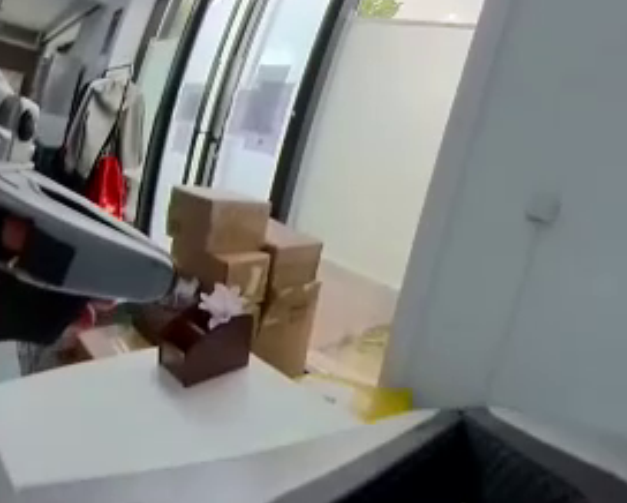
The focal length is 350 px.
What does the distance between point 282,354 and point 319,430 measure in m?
0.902

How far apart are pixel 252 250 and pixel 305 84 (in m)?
1.058

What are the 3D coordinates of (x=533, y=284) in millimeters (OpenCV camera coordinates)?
(613, 105, 852)

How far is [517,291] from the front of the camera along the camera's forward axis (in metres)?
0.884

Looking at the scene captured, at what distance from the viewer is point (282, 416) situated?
63.1 centimetres

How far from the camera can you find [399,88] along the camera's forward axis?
1.512 metres

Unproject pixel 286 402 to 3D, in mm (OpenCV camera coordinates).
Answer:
(-62, 286, 674)

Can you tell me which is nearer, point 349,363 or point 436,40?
point 436,40

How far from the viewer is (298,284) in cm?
146.7

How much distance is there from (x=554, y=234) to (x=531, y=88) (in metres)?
0.458

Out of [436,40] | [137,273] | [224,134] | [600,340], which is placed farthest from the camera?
[224,134]

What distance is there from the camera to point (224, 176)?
236.5 centimetres

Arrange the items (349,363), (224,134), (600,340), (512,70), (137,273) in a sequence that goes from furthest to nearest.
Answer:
(224,134), (349,363), (512,70), (600,340), (137,273)

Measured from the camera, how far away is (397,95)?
152.2 cm

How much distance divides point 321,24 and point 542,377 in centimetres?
200.5

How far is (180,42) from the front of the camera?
2800mm

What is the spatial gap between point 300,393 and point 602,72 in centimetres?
115.4

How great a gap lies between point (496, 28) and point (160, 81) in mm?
3057

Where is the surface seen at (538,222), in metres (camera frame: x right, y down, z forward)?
(0.623, -0.081, 0.838)

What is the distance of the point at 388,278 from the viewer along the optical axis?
158.2cm

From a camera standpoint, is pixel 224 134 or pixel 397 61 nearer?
pixel 397 61

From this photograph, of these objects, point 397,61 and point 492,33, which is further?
point 397,61

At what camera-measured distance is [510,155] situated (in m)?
0.886
